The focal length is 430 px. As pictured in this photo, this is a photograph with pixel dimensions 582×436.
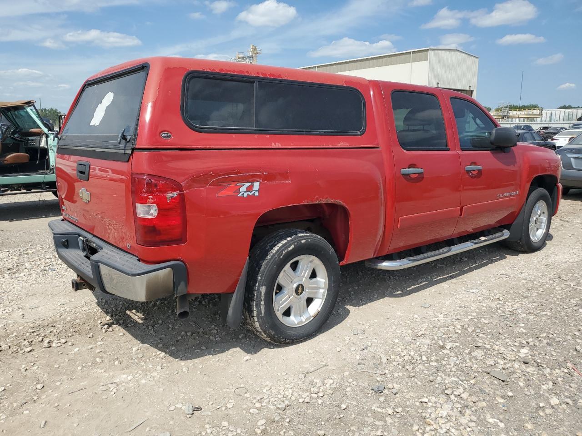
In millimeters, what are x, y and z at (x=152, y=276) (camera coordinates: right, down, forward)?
(-818, 345, 2553)

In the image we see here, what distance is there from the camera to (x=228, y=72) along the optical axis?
2857 millimetres

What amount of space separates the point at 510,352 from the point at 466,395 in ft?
2.39

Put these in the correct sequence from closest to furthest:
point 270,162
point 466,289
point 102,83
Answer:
point 270,162 < point 102,83 < point 466,289

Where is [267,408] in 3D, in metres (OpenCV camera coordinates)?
(-0.14, 1.13, 2.58)

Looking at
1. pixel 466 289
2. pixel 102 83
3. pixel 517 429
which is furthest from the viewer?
pixel 466 289

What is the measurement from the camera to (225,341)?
3348 millimetres

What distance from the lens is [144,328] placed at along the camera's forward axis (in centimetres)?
353

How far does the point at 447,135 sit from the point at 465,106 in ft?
1.93

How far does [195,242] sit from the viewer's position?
2.67 meters

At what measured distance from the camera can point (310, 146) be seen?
3178 millimetres

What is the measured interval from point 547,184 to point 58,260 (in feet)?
20.9

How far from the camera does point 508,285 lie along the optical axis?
4508 mm

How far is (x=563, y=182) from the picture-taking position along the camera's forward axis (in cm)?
958

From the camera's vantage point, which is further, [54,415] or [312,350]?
[312,350]

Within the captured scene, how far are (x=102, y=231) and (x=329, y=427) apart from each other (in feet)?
6.46

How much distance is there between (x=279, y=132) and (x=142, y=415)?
78.6 inches

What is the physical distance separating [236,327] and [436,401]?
53.7 inches

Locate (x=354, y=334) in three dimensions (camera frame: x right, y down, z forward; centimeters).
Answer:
(51, 93, 347)

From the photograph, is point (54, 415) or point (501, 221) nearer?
point (54, 415)

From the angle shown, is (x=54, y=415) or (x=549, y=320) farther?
(x=549, y=320)

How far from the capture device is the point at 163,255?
261cm

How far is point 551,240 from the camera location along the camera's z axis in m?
6.28
